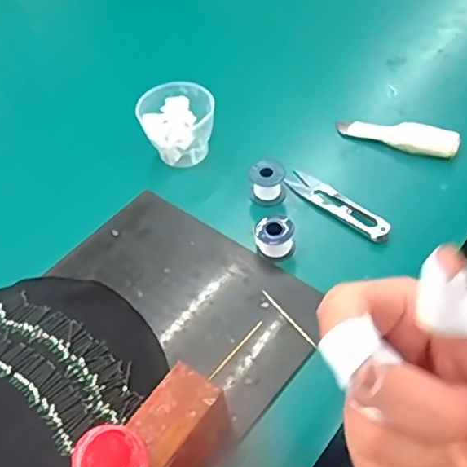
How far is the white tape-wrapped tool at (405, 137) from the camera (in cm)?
49.8
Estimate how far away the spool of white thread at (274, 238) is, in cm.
42.4
